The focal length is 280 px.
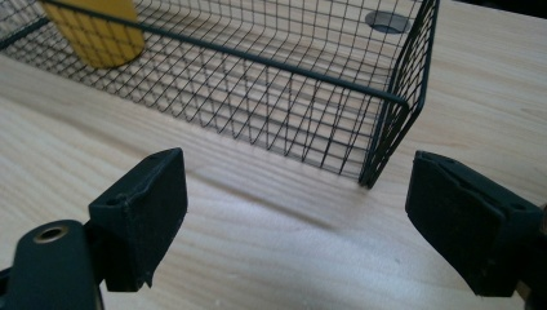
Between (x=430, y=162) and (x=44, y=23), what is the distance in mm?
386

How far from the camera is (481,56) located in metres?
0.272

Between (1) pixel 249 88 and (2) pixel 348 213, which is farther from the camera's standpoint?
(1) pixel 249 88

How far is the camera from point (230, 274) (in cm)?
15.3

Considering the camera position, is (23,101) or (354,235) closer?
(354,235)

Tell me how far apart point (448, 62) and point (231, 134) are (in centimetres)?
21.8

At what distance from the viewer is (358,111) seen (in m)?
0.224

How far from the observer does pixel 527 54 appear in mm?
274

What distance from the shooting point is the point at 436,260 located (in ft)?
0.517

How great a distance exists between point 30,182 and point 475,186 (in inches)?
9.52

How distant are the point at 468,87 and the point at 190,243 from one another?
260mm

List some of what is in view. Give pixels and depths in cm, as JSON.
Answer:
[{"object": "cup", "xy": [97, 30], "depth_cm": 21.8}]

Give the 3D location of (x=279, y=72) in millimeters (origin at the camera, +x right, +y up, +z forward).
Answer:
(6, 74, 253)

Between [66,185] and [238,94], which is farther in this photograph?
[238,94]

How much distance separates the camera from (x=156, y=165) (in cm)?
7.6

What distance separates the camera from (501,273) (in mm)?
62

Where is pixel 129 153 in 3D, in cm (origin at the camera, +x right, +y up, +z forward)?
(-10.3, 0.1, 20.0)

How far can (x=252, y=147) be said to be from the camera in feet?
0.666
